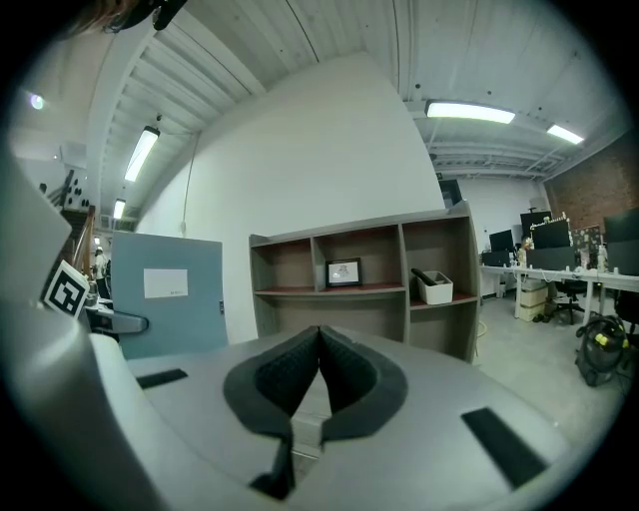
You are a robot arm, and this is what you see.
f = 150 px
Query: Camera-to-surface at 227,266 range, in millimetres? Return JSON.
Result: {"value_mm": 891}
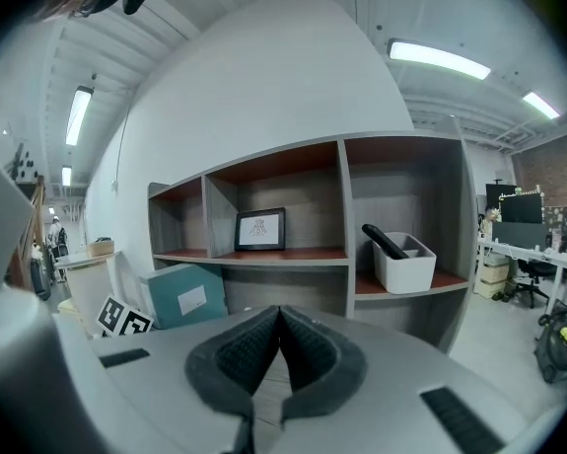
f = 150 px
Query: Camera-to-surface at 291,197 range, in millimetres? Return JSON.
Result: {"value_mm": 392}
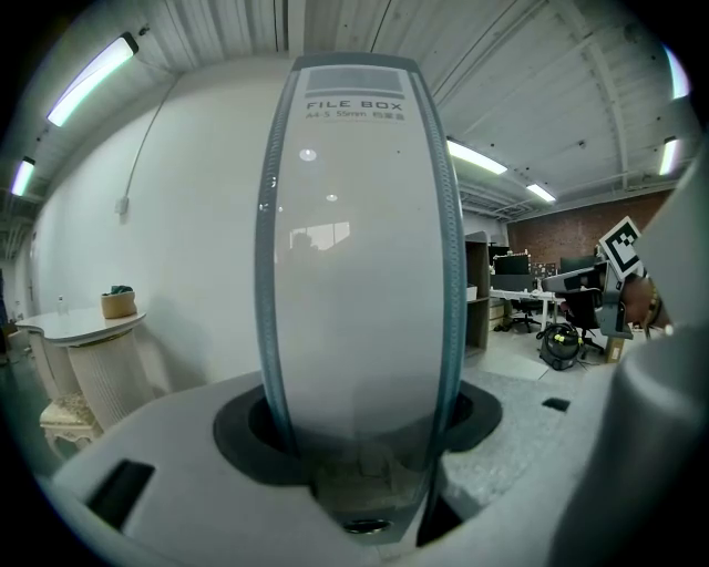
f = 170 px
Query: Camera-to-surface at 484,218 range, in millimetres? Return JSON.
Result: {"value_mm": 3625}
